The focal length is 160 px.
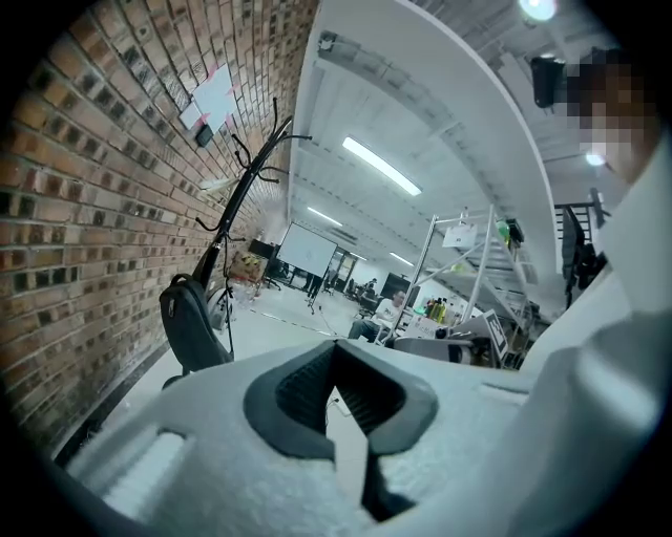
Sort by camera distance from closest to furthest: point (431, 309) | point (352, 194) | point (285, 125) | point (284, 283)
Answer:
point (285, 125) → point (431, 309) → point (352, 194) → point (284, 283)

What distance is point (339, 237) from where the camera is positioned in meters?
4.465

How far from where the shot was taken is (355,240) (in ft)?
14.807

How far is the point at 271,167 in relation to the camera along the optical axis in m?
0.704

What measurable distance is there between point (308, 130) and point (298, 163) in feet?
3.543

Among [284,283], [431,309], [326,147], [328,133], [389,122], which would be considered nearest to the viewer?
[431,309]

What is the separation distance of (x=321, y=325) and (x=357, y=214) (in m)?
3.046

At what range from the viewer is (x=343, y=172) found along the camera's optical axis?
2.792 metres

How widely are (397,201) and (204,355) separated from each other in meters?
3.507

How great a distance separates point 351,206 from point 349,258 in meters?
1.463

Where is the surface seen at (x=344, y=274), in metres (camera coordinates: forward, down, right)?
(4.468, 0.223, 0.284)

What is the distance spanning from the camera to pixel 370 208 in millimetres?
3785

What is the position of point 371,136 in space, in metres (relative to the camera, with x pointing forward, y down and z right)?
(1.747, -1.736, 0.485)

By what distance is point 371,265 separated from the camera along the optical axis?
4.589 m

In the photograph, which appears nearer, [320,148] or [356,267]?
[320,148]

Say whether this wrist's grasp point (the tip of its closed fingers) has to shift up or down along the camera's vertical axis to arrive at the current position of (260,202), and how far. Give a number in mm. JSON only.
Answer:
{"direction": "up", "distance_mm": 933}

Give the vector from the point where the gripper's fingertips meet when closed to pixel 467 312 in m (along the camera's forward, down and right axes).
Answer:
(0.696, 0.234, 0.826)

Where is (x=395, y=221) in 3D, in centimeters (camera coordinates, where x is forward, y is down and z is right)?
(382.7, -114.2, 154.2)

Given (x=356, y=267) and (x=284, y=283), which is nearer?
(x=284, y=283)

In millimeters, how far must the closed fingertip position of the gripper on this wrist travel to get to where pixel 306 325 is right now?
2843

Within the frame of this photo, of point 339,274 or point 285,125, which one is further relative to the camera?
point 339,274

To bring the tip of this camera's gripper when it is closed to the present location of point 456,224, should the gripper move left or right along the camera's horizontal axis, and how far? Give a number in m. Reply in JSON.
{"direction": "right", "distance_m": 1.070}

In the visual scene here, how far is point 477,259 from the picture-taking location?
1.715 metres

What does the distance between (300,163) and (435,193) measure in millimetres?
2671

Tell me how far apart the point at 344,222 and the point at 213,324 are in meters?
3.862

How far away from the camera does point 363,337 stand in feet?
7.127

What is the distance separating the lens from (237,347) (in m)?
1.367
